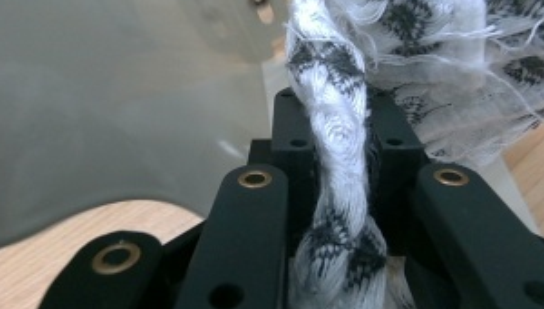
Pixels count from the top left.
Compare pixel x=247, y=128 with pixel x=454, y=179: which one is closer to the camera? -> Pixel x=454, y=179
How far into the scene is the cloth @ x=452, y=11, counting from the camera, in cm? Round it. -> ~8 centimetres
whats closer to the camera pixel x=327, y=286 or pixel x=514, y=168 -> Pixel x=327, y=286
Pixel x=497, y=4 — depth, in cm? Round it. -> ~8 centimetres
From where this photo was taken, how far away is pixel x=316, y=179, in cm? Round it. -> ~8 centimetres
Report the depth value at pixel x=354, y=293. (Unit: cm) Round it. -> ~8 centimetres
